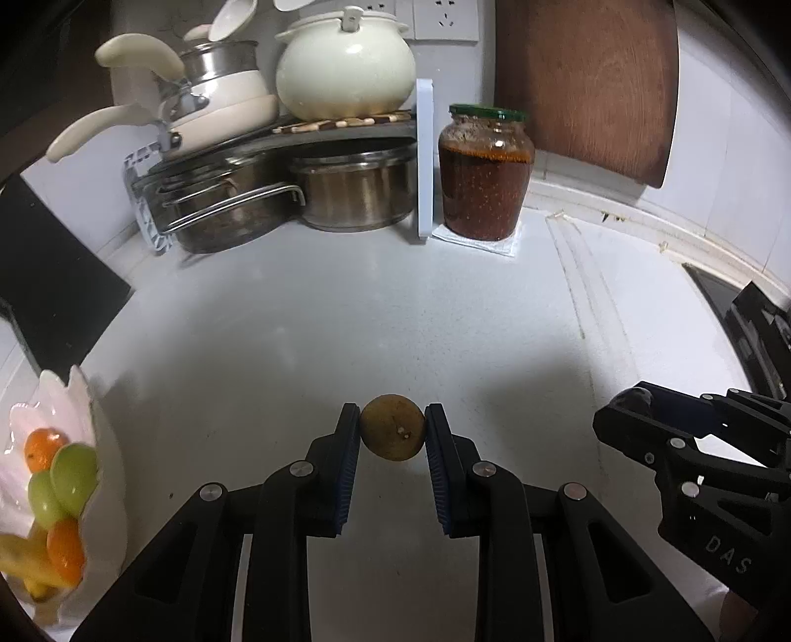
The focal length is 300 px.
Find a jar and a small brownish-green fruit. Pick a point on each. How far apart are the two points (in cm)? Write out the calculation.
Jar: at (486, 173), depth ≈ 24.8 cm
Small brownish-green fruit: at (392, 433), depth ≈ 10.6 cm
Gap in the image plane ≈ 20.9 cm
Depth gap = 24.8 - 10.6 = 14.2 cm
Total distance = √(gap in the image plane² + depth gap²) = √(20.9² + 14.2²) = 25.3 cm
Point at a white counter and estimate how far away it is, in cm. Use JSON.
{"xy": [346, 321], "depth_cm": 23.1}
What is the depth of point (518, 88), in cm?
25.8
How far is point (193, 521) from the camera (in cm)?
5.2
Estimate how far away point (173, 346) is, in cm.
21.8
